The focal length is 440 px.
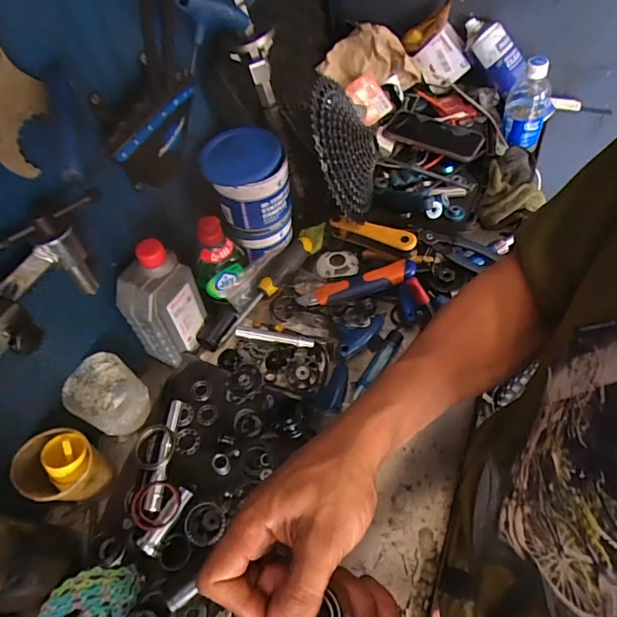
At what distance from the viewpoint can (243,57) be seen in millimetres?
505

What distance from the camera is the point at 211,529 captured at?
1.557ft

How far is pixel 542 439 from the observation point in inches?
11.27

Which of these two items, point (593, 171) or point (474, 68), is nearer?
point (593, 171)

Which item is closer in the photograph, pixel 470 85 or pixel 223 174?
pixel 223 174

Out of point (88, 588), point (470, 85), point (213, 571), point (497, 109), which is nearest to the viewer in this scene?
point (213, 571)

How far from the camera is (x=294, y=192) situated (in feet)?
2.243

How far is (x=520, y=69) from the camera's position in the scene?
75.7 centimetres

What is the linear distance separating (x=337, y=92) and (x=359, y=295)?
27.8 centimetres

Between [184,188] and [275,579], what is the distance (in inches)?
17.21

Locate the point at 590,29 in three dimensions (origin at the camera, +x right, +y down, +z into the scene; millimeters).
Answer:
(465, -459, 727)

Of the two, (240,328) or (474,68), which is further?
(474,68)

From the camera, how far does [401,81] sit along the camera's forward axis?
0.771 m

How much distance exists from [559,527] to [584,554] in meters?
0.019

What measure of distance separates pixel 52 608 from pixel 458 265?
0.603 m

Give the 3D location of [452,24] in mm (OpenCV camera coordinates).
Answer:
(257, -508, 789)

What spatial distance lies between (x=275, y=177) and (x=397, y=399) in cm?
33.8

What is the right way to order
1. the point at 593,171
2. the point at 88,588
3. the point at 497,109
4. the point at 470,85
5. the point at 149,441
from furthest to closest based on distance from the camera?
the point at 470,85 > the point at 497,109 > the point at 149,441 > the point at 88,588 > the point at 593,171

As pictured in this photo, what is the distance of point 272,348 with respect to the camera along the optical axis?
23.13 inches

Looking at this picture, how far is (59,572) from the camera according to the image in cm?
43.2

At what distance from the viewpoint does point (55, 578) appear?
42.6 centimetres

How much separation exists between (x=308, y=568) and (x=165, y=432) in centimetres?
32.3

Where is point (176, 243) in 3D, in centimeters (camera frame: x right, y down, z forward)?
(-17.1, -8.5, 57.5)
